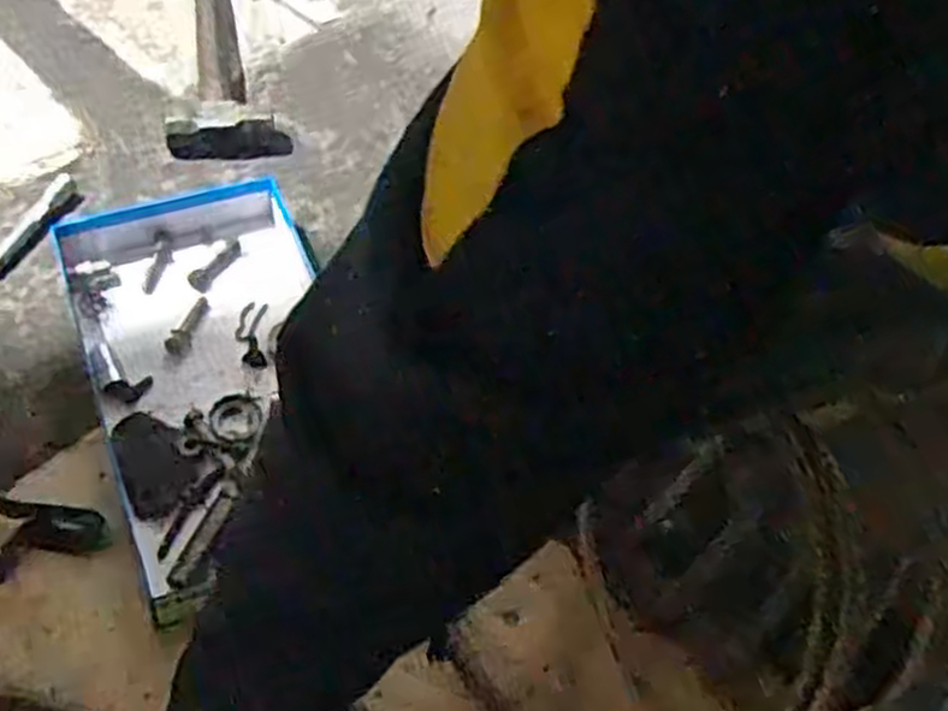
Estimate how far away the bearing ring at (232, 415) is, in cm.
75.3
